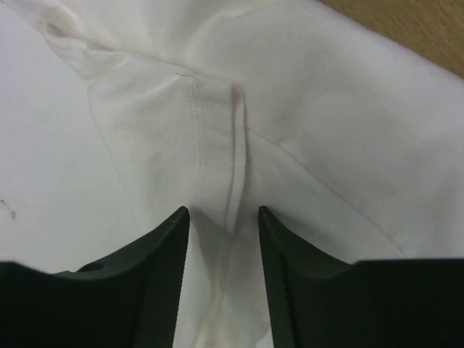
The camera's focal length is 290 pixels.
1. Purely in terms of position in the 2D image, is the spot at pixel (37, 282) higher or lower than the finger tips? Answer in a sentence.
In the 2D image, the spot at pixel (37, 282) appears lower than the finger tips.
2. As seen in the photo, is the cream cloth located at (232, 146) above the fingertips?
Yes.
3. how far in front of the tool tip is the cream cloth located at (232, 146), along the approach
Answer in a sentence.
The forward distance from the fingertips along the tool axis to the cream cloth located at (232, 146) is 18 millimetres.
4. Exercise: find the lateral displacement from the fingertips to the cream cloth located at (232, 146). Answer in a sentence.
The sideways correction needed to align the end effector with the cream cloth located at (232, 146) is 5 millimetres to the right.
